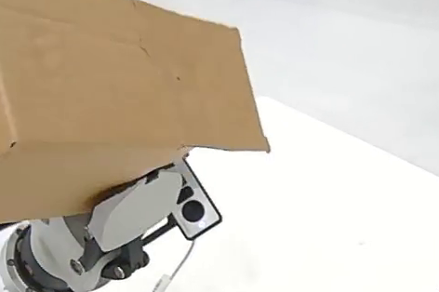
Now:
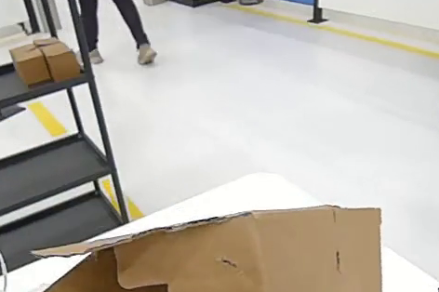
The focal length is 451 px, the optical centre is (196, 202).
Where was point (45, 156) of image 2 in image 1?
hidden
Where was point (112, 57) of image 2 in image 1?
hidden
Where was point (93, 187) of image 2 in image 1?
hidden
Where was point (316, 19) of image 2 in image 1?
out of view
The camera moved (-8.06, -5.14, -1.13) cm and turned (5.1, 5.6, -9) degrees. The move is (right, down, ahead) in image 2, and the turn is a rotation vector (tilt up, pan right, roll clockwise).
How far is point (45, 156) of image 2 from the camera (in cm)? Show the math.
Match in image 1: hidden, so can't triangulate
Depth: about 166.2 cm
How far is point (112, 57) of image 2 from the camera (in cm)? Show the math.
Match in image 1: hidden, so can't triangulate
Depth: about 345.8 cm
